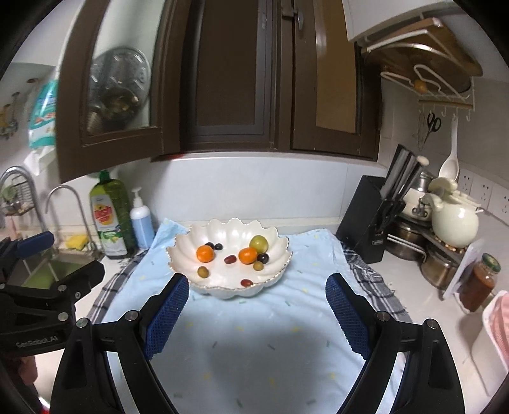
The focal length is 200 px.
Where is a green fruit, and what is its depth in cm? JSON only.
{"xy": [258, 242], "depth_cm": 49.3}
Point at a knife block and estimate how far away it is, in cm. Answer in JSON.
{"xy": [358, 230], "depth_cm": 49.4}
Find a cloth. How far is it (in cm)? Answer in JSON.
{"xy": [274, 351], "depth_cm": 26.6}
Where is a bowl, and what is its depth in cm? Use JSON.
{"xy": [235, 235], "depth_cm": 55.2}
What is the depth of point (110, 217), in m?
0.404
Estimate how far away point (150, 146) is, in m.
0.401
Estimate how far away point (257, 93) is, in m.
0.564
